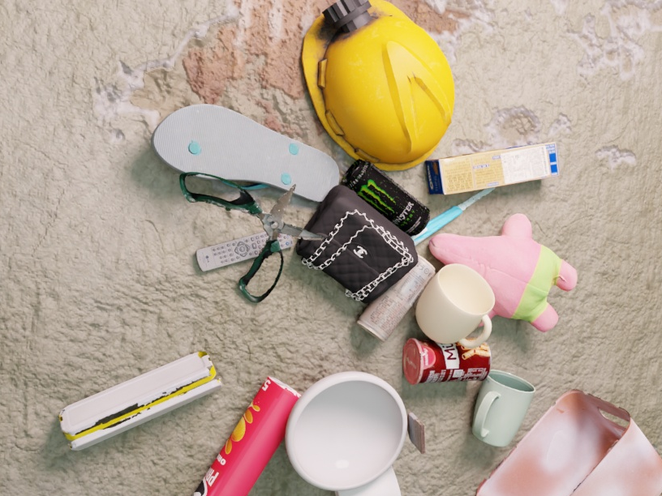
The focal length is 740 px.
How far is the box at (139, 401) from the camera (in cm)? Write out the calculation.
Endpoints: (63, 432), (215, 367)
Actual size ≈ 22.2 cm
Size in the image = √((215 - 63)² + (432 - 367)²) = 165 px
Depth = focal length · actual size / size in the image = 740 · 22.2 / 165 = 99.6 cm
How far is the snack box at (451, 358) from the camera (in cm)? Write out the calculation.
Endpoints: (402, 361), (490, 361)
Actual size ≈ 13.7 cm
Size in the image = 490 - 402 = 88 px
Depth = focal length · actual size / size in the image = 740 · 13.7 / 88 = 115.2 cm
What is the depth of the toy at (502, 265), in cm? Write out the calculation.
Endpoints: (450, 233), (547, 331)
Actual size ≈ 21.5 cm
Size in the image = √((547 - 450)² + (331 - 233)²) = 138 px
Depth = focal length · actual size / size in the image = 740 · 21.5 / 138 = 115.3 cm
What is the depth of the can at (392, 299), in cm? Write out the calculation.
Endpoints: (425, 259), (368, 332)
Actual size ≈ 13.9 cm
Size in the image = √((425 - 368)² + (332 - 259)²) = 93 px
Depth = focal length · actual size / size in the image = 740 · 13.9 / 93 = 110.6 cm
